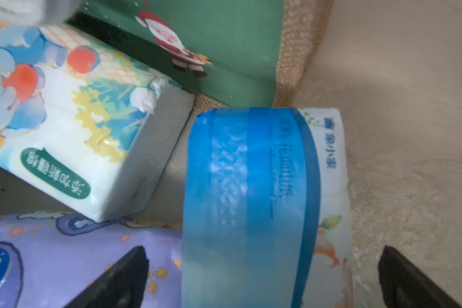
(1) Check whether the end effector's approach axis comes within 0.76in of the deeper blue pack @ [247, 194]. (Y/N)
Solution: N
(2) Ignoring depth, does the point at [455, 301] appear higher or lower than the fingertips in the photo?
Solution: lower
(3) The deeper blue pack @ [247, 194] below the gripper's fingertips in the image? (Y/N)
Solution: N
